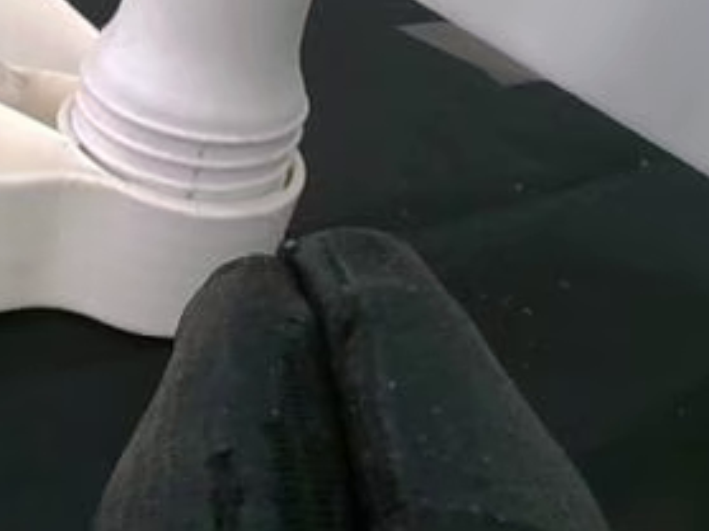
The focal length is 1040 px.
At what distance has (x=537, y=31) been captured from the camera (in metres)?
0.47

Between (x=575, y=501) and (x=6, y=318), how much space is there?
197mm

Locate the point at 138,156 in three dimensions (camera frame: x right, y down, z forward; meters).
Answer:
(-0.048, -0.024, 0.225)

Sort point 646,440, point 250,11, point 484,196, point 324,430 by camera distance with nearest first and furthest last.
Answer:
point 324,430 → point 250,11 → point 646,440 → point 484,196

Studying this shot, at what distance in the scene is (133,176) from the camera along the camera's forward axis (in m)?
0.23

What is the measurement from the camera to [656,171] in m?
0.42

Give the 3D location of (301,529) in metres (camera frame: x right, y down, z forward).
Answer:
(-0.003, 0.016, 0.063)

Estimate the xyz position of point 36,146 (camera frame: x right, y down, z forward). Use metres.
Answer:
(-0.071, -0.026, 0.225)

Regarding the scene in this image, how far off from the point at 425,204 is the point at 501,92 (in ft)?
0.38

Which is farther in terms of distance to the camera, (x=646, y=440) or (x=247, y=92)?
(x=646, y=440)

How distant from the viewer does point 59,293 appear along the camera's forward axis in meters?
0.24

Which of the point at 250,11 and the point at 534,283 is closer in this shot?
the point at 250,11

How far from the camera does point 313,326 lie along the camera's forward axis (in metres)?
0.08

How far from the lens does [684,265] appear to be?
1.208 feet

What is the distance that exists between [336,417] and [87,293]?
0.581 ft

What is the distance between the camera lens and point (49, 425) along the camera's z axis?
218 millimetres

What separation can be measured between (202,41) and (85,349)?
7.8 centimetres

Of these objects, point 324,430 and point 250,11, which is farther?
point 250,11

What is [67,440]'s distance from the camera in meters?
0.22

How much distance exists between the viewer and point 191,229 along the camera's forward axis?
0.23m

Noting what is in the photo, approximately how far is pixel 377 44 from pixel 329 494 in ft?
1.32

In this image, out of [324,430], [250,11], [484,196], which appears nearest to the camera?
[324,430]
